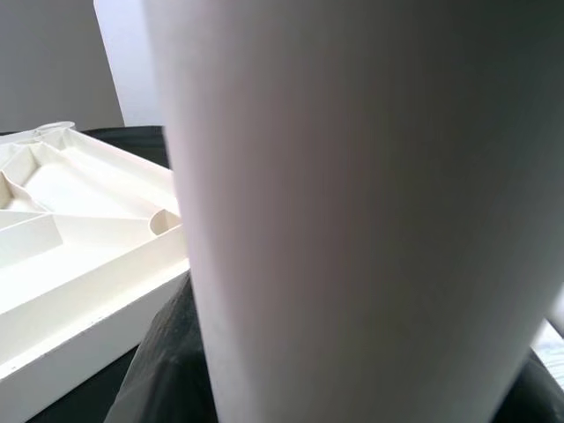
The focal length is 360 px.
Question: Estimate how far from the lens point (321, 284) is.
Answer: roughly 5 cm

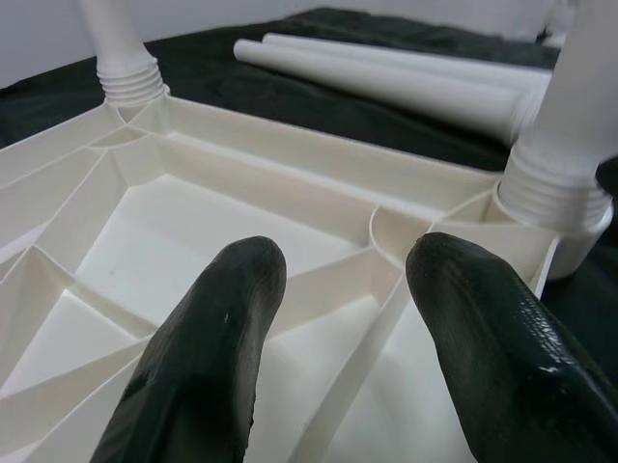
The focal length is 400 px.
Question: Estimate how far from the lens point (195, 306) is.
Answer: roughly 7 cm

